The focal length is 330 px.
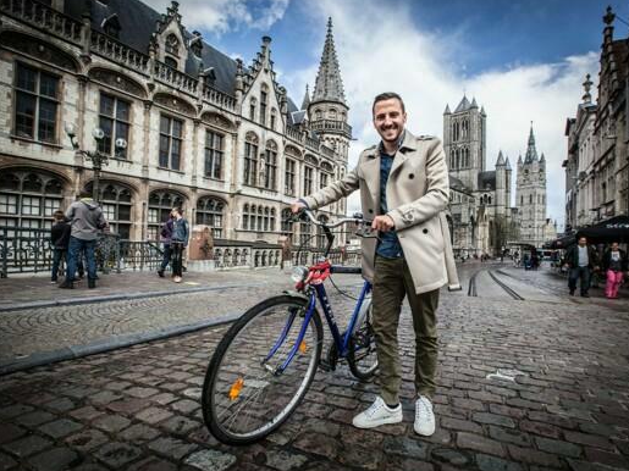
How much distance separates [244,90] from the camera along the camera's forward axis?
75.8 ft

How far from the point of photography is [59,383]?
263 centimetres

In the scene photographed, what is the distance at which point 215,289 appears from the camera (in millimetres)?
8007

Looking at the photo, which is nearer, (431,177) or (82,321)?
(431,177)

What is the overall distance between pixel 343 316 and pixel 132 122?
54.3 ft

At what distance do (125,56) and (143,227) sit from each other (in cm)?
838

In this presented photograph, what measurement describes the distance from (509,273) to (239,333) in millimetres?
23991

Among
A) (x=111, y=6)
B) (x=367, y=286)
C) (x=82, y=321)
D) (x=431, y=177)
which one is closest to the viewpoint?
(x=431, y=177)

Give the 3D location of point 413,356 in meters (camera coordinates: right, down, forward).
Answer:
(1.07, 1.31, 3.50)

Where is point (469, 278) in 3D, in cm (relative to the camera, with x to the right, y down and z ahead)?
(766, 213, 1601)

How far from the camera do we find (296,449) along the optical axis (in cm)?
183

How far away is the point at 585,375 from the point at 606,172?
23.5m

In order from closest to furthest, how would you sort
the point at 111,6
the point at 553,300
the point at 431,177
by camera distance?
the point at 431,177 < the point at 553,300 < the point at 111,6

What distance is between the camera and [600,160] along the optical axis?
2127 cm

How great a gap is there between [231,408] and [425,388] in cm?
122

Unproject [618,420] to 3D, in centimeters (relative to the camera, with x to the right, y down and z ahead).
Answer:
(206, 125, 218)

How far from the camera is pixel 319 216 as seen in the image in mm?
31838

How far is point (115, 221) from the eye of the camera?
1596cm

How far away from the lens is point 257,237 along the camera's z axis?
78.0 ft

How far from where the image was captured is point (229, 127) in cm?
2197

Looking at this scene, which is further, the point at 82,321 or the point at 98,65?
the point at 98,65

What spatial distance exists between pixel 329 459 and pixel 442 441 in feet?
2.32

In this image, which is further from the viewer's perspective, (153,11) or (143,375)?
(153,11)
